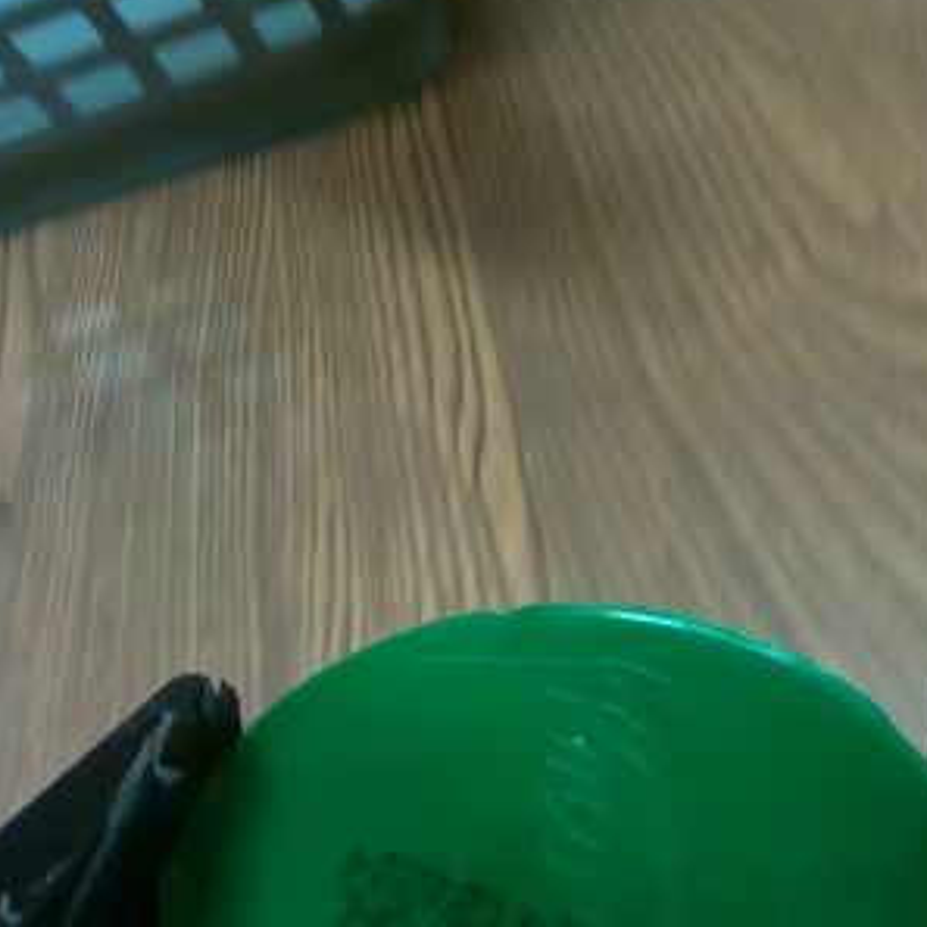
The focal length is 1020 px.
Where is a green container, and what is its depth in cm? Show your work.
Location: (547, 766)
Edges: (226, 766), (925, 766)
Size in pixels = 925 - 226 = 699 px
True size ≈ 5.6 cm
Depth = focal length · true size / size in pixels = 1020 · 5.6 / 699 = 8.2 cm
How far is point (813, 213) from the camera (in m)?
0.308
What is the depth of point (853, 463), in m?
0.256
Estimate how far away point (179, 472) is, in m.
0.308
